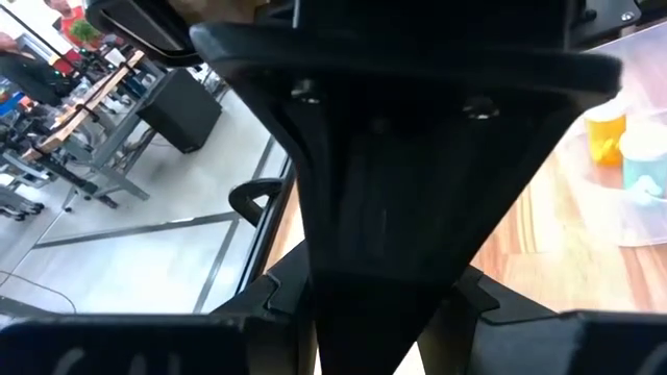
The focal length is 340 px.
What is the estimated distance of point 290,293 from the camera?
6.6cm

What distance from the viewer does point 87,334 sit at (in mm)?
34

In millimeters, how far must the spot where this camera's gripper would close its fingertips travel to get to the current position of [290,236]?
341

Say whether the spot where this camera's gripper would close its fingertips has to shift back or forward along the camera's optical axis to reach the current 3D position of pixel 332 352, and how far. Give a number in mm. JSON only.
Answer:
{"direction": "back", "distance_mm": 28}

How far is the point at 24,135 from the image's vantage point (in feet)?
9.733

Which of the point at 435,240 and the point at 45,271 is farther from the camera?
the point at 45,271

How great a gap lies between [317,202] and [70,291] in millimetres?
3462

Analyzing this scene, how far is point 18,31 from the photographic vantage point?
3197 mm

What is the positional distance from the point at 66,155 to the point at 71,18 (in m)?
1.358

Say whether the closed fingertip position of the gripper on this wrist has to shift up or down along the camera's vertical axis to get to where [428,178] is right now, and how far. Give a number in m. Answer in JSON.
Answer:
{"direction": "up", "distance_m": 0.021}

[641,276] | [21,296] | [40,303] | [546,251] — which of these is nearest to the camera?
[641,276]

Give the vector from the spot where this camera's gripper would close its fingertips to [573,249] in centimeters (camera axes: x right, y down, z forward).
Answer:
(17.4, 2.7, 14.8)

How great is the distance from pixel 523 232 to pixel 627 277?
7.3 cm

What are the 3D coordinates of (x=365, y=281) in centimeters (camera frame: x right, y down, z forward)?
(0.6, 1.9, 7.0)

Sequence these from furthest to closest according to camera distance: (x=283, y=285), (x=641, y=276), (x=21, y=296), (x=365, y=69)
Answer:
(x=21, y=296)
(x=641, y=276)
(x=283, y=285)
(x=365, y=69)

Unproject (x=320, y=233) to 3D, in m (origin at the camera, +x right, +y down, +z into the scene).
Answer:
(-0.003, 0.009, 0.066)

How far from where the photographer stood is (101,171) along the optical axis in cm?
278.6

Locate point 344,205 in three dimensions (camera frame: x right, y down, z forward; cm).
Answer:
(0.2, 0.3, 6.3)

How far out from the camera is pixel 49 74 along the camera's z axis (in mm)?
3352

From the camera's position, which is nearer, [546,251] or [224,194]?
[546,251]

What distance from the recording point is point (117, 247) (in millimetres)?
2738

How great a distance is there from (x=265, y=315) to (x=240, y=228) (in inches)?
79.74

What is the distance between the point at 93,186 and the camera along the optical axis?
3163 millimetres

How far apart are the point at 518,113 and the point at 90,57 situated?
165.83 inches

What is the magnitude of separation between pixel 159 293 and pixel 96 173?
5.713 ft

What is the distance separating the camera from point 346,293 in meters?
0.072

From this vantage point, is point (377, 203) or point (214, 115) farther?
point (214, 115)
